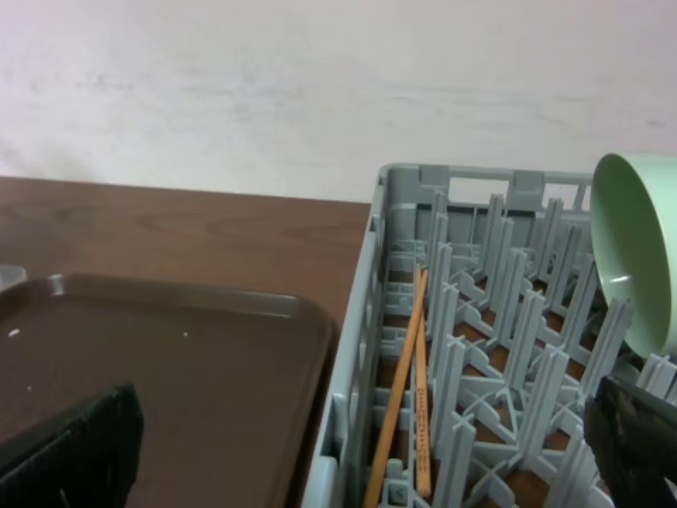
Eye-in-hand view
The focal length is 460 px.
The straight-line distance between the surface at (254, 115) and the surface at (570, 484) is 51.7 cm.
Ranking the surface at (399, 364) and the surface at (254, 115) by depth, the farther comes out as the surface at (254, 115).
From the lens, the surface at (518, 52) is about 49.9 cm away.
The z-distance from the camera to the surface at (508, 287) is 34.7 cm.
Between the surface at (508, 287) and the surface at (399, 364), the distance is 10.4 cm.
A straight line from the surface at (380, 174) to the surface at (167, 294) would be 22.4 cm long.
In camera coordinates, the surface at (570, 484) has a depth of 23.6 cm.
